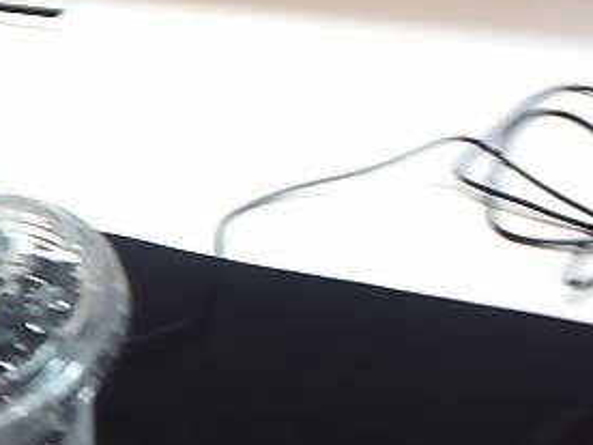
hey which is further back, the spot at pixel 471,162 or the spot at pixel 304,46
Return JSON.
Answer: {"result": "spot at pixel 304,46"}
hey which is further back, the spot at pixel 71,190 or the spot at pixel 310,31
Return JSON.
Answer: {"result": "spot at pixel 310,31"}
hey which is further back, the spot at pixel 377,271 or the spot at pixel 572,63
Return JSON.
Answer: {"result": "spot at pixel 572,63"}
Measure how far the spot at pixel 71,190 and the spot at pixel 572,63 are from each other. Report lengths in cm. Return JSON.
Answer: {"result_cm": 28.1}
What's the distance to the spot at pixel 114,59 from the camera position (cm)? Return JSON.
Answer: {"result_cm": 57.0}
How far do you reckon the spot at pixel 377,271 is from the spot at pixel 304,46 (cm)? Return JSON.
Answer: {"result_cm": 20.8}
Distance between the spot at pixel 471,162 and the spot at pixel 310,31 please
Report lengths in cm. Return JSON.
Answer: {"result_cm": 16.2}
